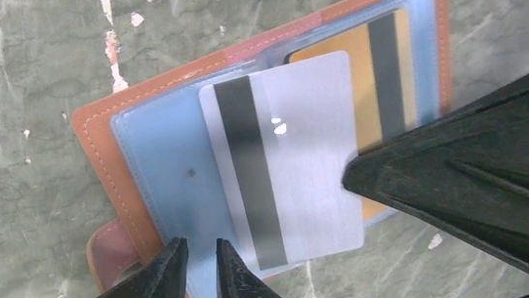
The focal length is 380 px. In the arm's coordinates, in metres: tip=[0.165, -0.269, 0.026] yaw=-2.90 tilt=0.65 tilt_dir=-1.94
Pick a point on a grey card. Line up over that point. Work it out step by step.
Grey card: pixel (305, 161)
Where the gripper would land: (207, 239)
Error right in the image ≈ 0.037 m
Error up in the image ≈ 0.032 m
Image right, in the arm's axes = (cos(yaw), sin(yaw)) = (cos(-2.90), sin(-2.90)) = (-0.971, -0.239)
Image up, in the arm's axes = (-sin(yaw), cos(yaw)) = (0.239, -0.971)
Move = error right · image right + error up · image up = 0.037 · (-0.971, -0.239) + 0.032 · (0.239, -0.971) = (-0.028, -0.040) m
New position = tip + move = (0.165, -0.269) + (-0.028, -0.040) = (0.137, -0.309) m
Distance to move = √((-0.028)² + (-0.040)²) = 0.049 m
Already lined up (within 0.02 m)? 0.049 ≥ 0.02, so no
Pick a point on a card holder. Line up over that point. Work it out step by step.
Card holder: pixel (100, 137)
Where the gripper would land: (207, 239)
Error right in the image ≈ -0.038 m
Error up in the image ≈ 0.045 m
Image right, in the arm's axes = (cos(yaw), sin(yaw)) = (cos(-2.90), sin(-2.90)) = (-0.971, -0.239)
Image up, in the arm's axes = (-sin(yaw), cos(yaw)) = (0.239, -0.971)
Move = error right · image right + error up · image up = -0.038 · (-0.971, -0.239) + 0.045 · (0.239, -0.971) = (0.048, -0.035) m
New position = tip + move = (0.165, -0.269) + (0.048, -0.035) = (0.213, -0.304) m
Distance to move = √(0.048² + (-0.035)²) = 0.059 m
Already lined up (within 0.02 m)? 0.059 ≥ 0.02, so no
